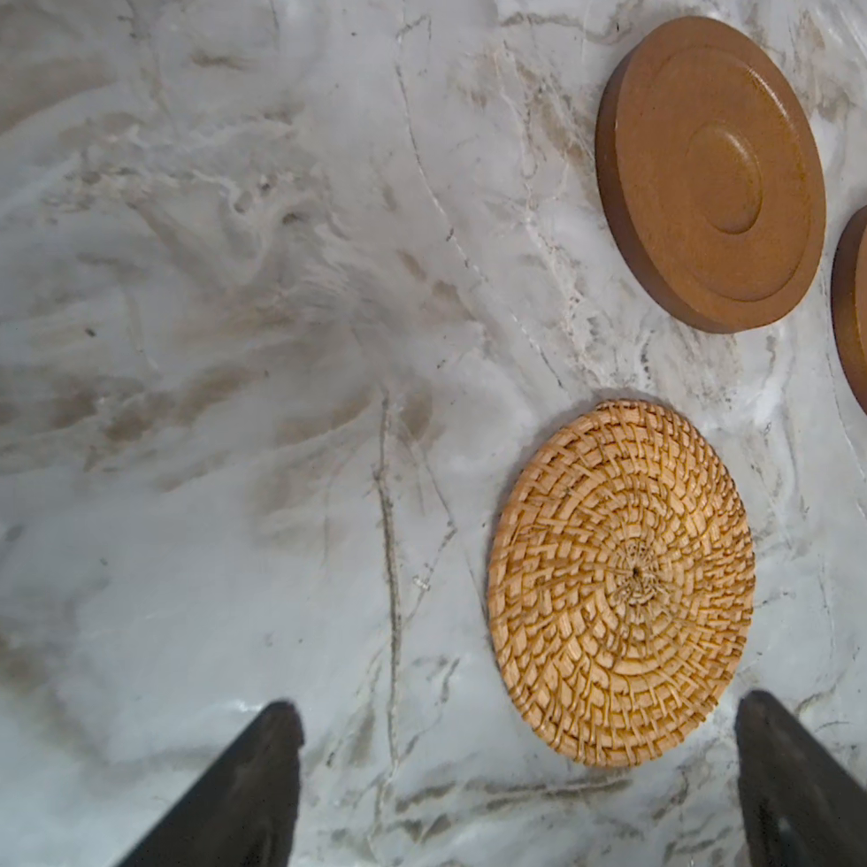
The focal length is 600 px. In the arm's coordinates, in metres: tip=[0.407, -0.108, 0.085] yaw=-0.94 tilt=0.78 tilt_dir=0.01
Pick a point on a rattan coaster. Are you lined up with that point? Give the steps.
Rattan coaster: at (625, 583)
Spot straight below the gripper: (381, 631)
Offset right in the picture ~ 0.076 m
Offset up in the picture ~ 0.006 m
Picture right, in the arm's axes = (cos(yaw), sin(yaw)) = (cos(-0.94), sin(-0.94)) = (0.590, -0.808)
Picture up, in the arm's axes = (-sin(yaw), cos(yaw)) = (0.808, 0.590)
Move = offset right * picture right + offset up * picture up = 0.076 * (0.590, -0.808) + 0.006 * (0.808, 0.590) = (0.050, -0.058) m
New position = tip + move = (0.407, -0.108) + (0.050, -0.058) = (0.457, -0.166) m
Length of the move = sqrt(0.050**2 + (-0.058)**2) = 0.077 m
Lined up (within 0.02 m)? 0.077 >= 0.02, so no
